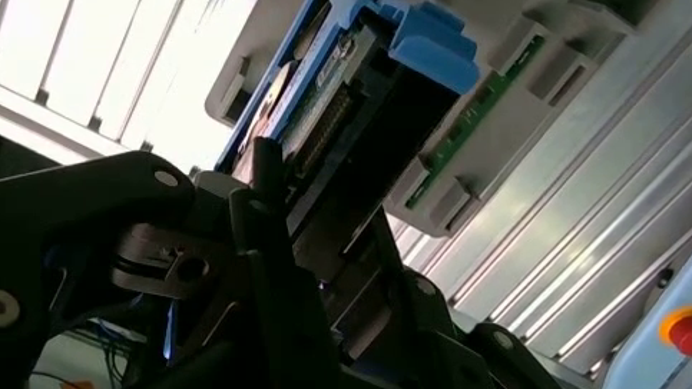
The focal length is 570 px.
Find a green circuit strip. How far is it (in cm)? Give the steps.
Location: (496, 85)
Opposite edges: (428, 171), (536, 35)
Apparent size = sqrt((536 - 428)**2 + (171 - 35)**2) = 174 px
True size ~ 10.4 cm
Depth = focal length * true size / apparent size = 570 * 10.4 / 174 = 34.1 cm
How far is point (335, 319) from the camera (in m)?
0.139
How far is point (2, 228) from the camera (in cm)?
8.3
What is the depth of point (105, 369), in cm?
142.5
